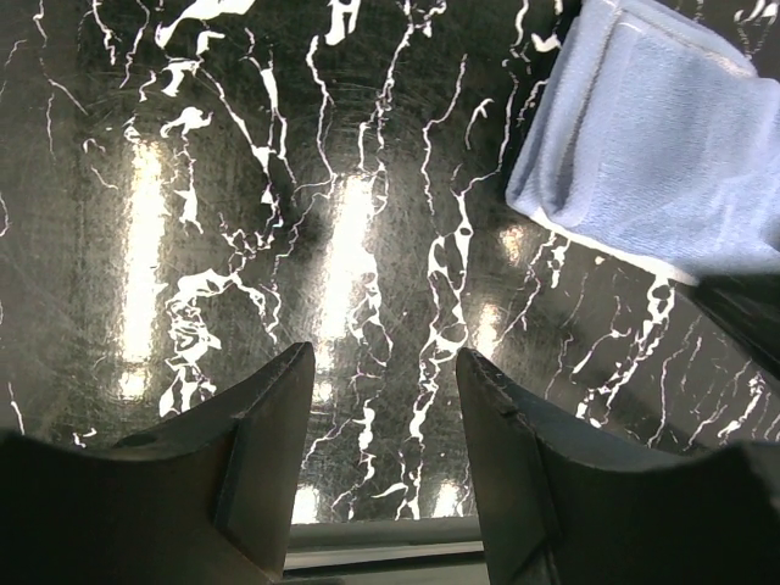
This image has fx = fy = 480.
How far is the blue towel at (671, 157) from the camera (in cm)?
25.8
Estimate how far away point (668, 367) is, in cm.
35.0
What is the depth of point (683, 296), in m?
0.33
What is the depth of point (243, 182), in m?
0.23
